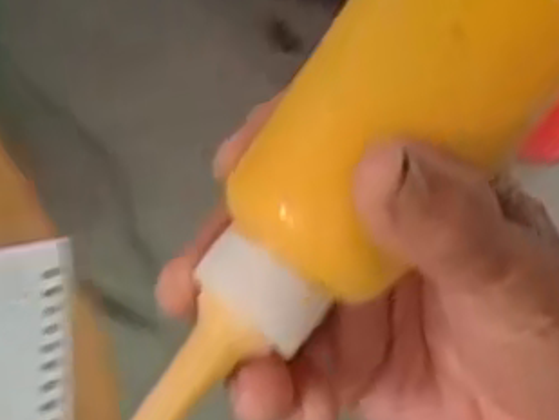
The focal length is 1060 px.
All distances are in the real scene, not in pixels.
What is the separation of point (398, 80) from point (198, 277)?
2.50 inches

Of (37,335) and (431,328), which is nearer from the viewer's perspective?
(431,328)

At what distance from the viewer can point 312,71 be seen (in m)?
0.24

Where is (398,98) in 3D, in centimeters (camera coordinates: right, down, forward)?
(2.5, -2.4, 22.6)

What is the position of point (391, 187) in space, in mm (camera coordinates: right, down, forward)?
(22, -4, 213)

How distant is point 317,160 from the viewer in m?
0.23

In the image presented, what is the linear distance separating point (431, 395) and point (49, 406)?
11.8cm

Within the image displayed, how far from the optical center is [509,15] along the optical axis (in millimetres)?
230

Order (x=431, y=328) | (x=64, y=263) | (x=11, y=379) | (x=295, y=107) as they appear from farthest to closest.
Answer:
(x=64, y=263) > (x=11, y=379) > (x=431, y=328) > (x=295, y=107)

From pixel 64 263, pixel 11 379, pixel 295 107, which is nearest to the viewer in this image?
pixel 295 107

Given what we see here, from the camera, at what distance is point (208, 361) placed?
0.782ft

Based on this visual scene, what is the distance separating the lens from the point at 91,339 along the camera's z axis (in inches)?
13.57

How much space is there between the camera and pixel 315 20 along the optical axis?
2.14m

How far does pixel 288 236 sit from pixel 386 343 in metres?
0.06

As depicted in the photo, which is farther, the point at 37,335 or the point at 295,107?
the point at 37,335

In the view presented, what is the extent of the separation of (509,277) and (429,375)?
0.06 metres

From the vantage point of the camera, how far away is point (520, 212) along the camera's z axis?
0.27 meters

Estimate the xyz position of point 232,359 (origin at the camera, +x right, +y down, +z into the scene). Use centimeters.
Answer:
(-1.1, 3.4, 23.9)

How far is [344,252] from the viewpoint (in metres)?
0.23

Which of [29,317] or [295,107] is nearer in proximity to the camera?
[295,107]

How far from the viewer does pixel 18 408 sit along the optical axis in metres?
0.32

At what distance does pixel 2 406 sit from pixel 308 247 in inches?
5.47
